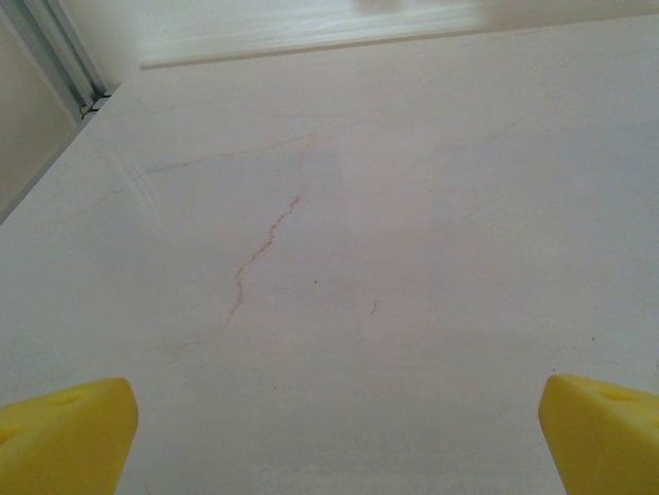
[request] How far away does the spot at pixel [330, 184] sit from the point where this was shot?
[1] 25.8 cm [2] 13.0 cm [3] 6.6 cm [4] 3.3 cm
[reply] 1
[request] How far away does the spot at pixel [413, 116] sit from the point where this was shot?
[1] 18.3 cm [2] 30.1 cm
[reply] 2
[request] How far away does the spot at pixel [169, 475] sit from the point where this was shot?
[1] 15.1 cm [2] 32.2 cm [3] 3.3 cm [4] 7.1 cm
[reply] 1
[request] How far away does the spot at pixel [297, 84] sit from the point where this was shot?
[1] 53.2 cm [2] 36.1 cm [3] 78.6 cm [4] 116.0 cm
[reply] 2
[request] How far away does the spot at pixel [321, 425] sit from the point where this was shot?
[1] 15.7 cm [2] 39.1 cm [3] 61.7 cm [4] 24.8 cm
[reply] 1
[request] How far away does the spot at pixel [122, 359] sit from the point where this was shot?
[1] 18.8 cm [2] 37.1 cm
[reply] 1
